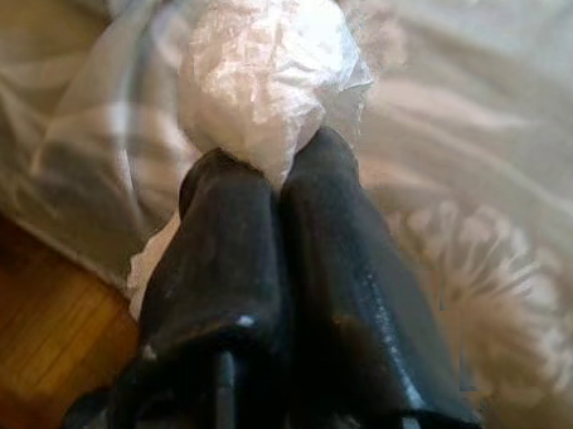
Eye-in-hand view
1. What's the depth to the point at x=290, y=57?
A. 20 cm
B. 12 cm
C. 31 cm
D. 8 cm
D
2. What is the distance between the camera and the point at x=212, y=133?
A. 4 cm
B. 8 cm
B
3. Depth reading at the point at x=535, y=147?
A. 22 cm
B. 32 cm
A
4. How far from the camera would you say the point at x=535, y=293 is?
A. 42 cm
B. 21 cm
B
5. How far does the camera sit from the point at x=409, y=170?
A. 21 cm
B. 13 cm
A
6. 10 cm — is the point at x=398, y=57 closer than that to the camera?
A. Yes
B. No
B
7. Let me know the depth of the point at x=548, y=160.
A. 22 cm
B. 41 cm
A
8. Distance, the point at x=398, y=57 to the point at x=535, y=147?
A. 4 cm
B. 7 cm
B
